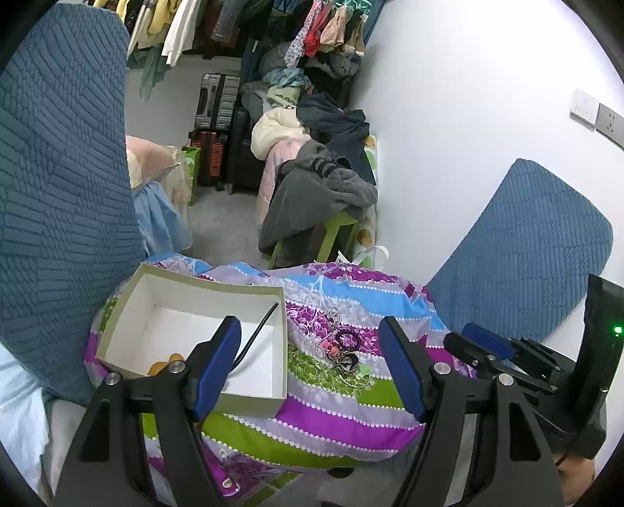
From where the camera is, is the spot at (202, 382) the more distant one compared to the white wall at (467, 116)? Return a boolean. False
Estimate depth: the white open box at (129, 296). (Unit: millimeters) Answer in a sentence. Looking through the camera, the white open box at (129, 296) is about 276 mm away.
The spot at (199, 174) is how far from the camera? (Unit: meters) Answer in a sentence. Relative to the camera, the spot at (199, 174) sits at a depth of 1.505 m.
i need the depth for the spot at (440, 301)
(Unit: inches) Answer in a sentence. The spot at (440, 301) appears at a camera distance of 22.3 in.
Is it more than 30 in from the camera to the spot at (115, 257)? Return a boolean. False
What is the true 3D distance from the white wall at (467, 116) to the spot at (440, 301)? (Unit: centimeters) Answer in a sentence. The distance from the white wall at (467, 116) to the spot at (440, 301) is 58.3 cm.
